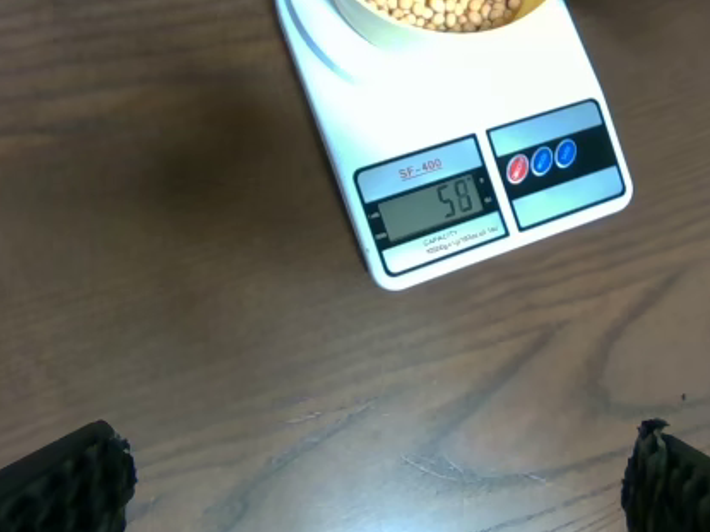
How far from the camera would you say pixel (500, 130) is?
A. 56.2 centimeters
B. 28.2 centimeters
B

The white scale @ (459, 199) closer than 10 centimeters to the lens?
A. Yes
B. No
B

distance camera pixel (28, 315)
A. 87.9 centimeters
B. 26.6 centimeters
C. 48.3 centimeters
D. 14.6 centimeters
B

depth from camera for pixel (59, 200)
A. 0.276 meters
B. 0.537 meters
A

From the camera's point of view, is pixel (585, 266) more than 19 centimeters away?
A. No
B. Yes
B

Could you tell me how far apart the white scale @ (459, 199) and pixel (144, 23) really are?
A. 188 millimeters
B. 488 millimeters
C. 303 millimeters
A

